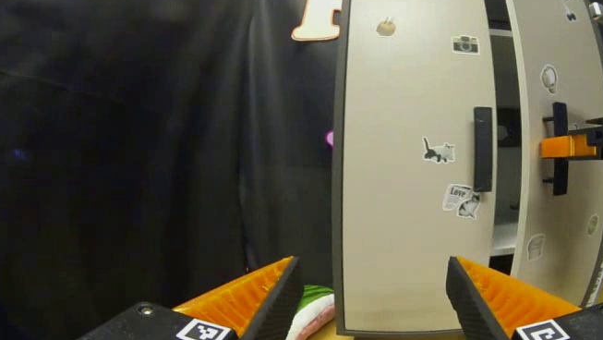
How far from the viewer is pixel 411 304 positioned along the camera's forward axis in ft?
1.407

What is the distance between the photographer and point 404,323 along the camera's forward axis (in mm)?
437

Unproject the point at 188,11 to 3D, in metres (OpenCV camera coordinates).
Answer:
(-0.317, -0.429, 0.614)

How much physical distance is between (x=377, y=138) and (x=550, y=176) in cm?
25.1

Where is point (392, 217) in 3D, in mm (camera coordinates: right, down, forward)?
(133, 84, 423)

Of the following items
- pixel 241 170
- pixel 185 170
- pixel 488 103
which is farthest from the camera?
pixel 241 170

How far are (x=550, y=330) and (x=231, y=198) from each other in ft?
2.955

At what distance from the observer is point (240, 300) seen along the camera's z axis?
115mm

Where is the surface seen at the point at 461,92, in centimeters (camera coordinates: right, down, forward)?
(23.7, -12.9, 38.0)

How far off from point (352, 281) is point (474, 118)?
13.81 inches

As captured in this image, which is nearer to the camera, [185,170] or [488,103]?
[488,103]

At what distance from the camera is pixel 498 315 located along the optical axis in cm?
8.1

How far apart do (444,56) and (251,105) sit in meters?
0.652

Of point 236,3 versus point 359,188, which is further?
point 236,3

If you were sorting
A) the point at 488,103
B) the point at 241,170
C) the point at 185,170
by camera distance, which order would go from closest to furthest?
the point at 488,103 → the point at 185,170 → the point at 241,170

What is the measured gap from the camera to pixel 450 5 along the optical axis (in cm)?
37.5

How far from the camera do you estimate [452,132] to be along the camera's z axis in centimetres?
38.9

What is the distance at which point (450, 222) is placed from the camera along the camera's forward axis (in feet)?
1.312

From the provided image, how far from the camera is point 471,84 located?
1.228ft

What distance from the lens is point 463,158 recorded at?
0.386 m

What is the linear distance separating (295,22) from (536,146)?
2.841 ft

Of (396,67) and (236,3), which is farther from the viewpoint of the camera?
(236,3)

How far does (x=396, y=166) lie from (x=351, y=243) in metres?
0.152
